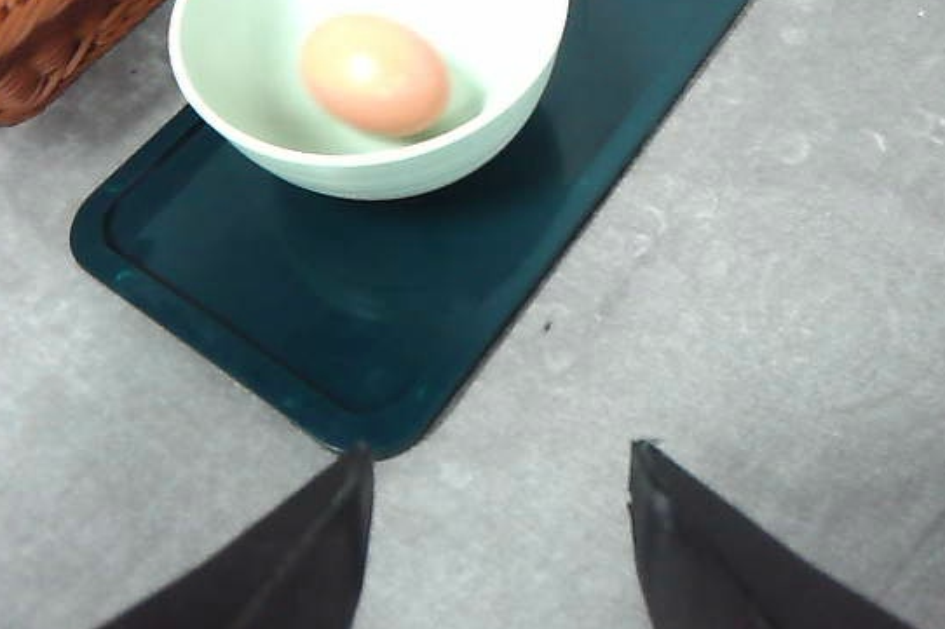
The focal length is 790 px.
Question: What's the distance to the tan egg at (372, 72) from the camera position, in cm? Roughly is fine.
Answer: 28 cm

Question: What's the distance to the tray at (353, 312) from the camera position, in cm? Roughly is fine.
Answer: 28 cm

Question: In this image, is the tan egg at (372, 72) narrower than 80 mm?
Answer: yep

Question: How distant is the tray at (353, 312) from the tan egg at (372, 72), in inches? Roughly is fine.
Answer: 3 in

